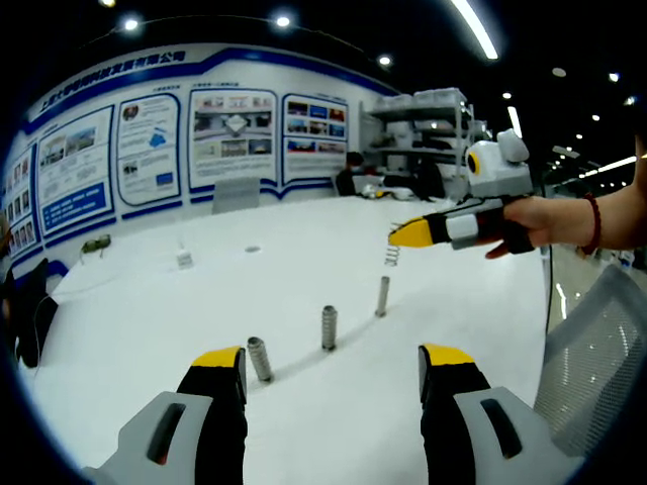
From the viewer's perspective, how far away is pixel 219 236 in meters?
0.615

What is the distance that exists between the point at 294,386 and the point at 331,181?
2728 millimetres

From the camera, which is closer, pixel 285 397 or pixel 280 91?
pixel 285 397

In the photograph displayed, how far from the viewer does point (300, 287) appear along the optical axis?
1.160 ft

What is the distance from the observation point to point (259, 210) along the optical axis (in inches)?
39.09

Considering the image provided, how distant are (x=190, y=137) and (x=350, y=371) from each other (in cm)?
223.2

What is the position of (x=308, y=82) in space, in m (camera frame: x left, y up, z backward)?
(0.240, 2.020, -2.039)

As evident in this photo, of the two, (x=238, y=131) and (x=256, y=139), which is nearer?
(x=238, y=131)

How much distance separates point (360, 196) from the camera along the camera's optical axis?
4.638 ft

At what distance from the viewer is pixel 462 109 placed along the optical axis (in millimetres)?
1689

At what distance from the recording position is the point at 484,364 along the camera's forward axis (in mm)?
173

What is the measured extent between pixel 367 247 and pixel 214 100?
7.043 ft

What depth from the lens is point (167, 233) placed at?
0.660 meters

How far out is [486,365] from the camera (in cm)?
17.1

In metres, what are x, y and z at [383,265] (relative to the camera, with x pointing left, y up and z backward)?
(-0.115, -0.036, -0.435)

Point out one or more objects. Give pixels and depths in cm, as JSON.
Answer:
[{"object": "bare pin", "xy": [383, 295], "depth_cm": 27.0}]

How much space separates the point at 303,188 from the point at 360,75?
6.603 feet

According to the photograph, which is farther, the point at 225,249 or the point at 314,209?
the point at 314,209
